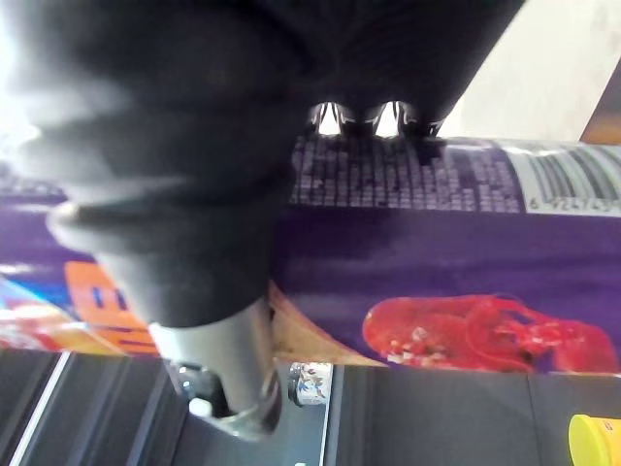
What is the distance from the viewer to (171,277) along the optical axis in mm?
57

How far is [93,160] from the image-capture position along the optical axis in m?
0.045

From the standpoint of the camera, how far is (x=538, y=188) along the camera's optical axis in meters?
0.077

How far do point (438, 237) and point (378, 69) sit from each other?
42 mm

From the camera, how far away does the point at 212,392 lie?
0.074m

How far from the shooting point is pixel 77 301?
0.253 feet

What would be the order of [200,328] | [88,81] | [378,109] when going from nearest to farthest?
[88,81] < [200,328] < [378,109]

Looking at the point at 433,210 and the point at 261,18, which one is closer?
the point at 261,18

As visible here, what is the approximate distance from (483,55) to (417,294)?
5.8 cm

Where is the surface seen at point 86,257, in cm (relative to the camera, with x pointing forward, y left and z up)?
(7.4, 5.4, -0.4)

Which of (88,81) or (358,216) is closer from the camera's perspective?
(88,81)

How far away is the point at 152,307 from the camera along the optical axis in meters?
0.062

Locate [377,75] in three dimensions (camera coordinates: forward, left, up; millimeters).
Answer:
(70, -18, 40)

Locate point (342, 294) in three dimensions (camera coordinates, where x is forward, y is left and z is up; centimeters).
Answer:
(7.6, -1.0, -1.3)

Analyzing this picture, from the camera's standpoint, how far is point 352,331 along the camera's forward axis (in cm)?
8.1

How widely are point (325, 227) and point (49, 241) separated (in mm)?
71

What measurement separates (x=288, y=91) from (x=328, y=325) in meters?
0.060

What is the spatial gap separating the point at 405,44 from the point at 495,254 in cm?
5.4

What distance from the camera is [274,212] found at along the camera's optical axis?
0.061 meters

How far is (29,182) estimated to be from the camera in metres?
0.075

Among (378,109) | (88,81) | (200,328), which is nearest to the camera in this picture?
(88,81)

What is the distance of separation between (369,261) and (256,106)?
0.143 feet
